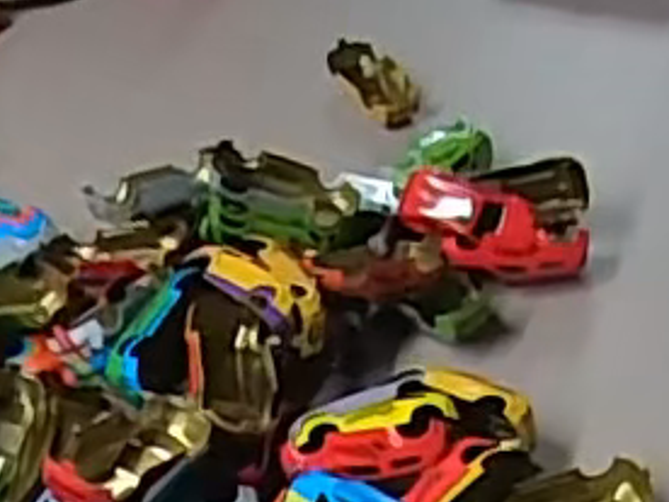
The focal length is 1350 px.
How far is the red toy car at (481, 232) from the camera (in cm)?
57.3
